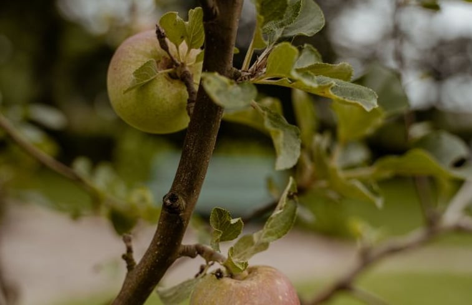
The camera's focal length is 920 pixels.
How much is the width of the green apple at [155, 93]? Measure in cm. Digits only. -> 7.1
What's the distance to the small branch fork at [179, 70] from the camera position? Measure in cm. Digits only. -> 63.0
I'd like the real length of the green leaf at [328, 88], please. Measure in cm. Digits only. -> 7.8
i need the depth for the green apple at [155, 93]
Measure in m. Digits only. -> 0.629
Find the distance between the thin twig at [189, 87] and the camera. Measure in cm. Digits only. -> 61.5
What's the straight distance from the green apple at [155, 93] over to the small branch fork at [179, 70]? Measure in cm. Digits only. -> 2.3
